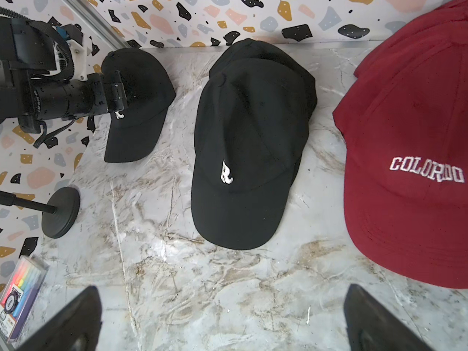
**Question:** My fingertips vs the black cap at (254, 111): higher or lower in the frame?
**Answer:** The fingertips are lower in the frame.

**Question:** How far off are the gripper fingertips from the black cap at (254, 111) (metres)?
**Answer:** That's about 0.288 m.

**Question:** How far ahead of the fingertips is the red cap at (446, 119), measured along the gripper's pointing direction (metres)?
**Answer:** Close to 0.168 m.

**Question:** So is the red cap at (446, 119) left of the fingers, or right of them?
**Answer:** Right!

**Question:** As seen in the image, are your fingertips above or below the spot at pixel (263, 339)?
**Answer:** The fingertips appear above the spot at pixel (263, 339) in the image.

